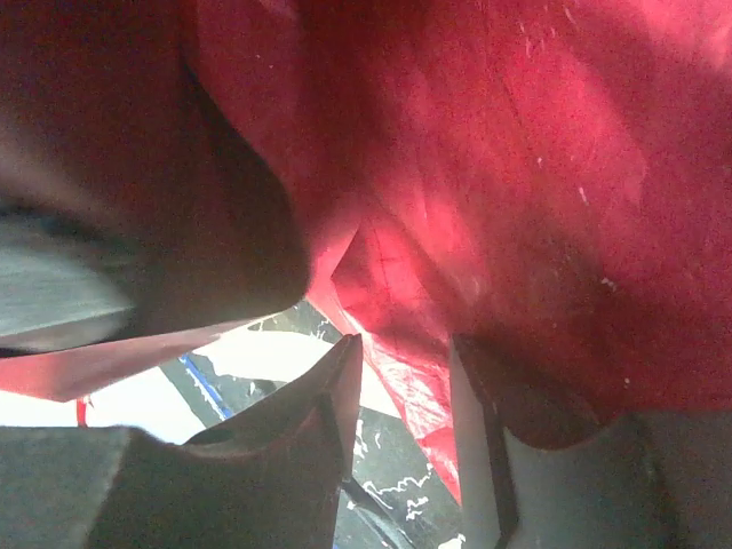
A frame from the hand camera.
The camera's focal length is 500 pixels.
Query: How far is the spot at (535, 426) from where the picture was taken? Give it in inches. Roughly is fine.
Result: The spot at (535, 426) sits about 3 inches away.
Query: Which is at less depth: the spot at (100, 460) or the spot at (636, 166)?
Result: The spot at (100, 460).
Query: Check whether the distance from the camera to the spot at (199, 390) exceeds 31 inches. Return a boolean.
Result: False
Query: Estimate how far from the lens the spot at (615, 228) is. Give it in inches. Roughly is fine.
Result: Close to 4 inches.
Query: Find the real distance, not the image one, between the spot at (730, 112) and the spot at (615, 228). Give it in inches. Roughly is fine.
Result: I get 1 inch.
